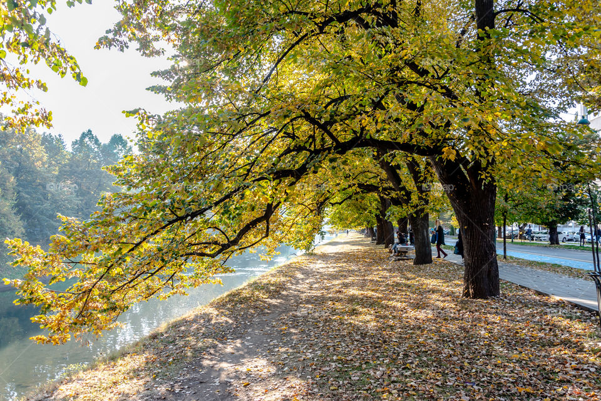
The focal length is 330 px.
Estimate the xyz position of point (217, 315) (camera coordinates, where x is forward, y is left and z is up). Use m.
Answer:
(11.27, 2.86, -3.96)

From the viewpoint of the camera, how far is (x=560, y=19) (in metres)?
5.90

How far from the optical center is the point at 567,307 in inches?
291

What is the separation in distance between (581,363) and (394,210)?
27.8ft

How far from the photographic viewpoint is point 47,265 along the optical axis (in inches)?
191

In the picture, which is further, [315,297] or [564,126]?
[315,297]

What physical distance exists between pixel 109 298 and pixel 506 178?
22.6 ft

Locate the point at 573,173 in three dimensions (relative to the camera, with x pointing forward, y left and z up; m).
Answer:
(5.51, -4.60, 0.45)

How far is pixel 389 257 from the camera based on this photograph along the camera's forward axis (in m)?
18.2

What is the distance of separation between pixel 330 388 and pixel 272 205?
160 inches

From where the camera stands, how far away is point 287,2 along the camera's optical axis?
673 cm

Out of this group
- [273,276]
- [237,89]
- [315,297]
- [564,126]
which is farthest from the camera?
[273,276]

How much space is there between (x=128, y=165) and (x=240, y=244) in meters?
3.41

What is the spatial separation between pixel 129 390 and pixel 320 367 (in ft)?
12.4

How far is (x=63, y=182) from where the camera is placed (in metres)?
54.0

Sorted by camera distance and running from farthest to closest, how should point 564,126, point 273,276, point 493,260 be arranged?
point 273,276 → point 493,260 → point 564,126

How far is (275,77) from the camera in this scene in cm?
820

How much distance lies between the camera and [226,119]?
15.2 feet

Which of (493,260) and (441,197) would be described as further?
(441,197)

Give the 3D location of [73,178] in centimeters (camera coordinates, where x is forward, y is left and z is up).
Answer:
(5719, 3969, 378)

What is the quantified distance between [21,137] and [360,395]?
5507 cm

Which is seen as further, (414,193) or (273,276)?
(273,276)

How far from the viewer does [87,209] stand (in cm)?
5572
